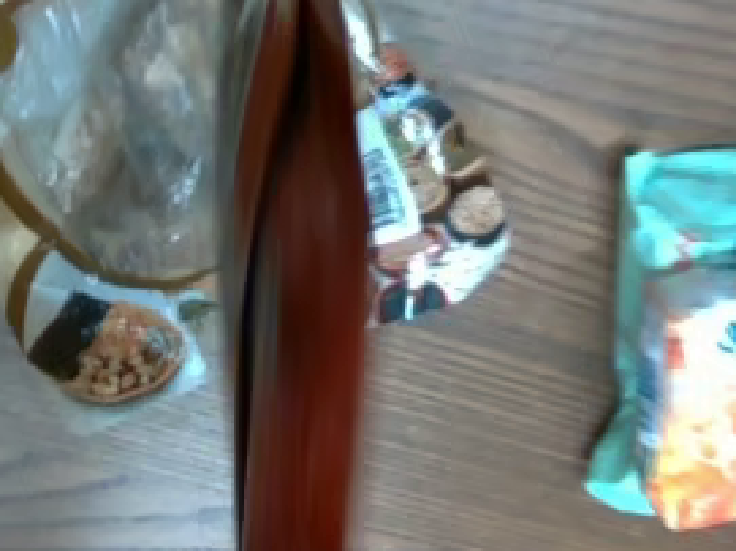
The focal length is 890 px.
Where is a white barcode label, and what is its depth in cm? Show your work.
Pixel: (395, 215)
Edge pixels: (379, 116), (397, 240)
Size in pixels = √((397 - 379)² + (240 - 116)²) = 125 px
Real size ≈ 3.5 cm
Depth = focal length · real size / size in pixels = 890 · 3.5 / 125 = 24.9 cm
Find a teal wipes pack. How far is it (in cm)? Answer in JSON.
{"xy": [721, 199], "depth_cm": 25.4}
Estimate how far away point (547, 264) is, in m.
0.283
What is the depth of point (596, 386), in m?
0.301
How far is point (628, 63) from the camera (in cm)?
25.9
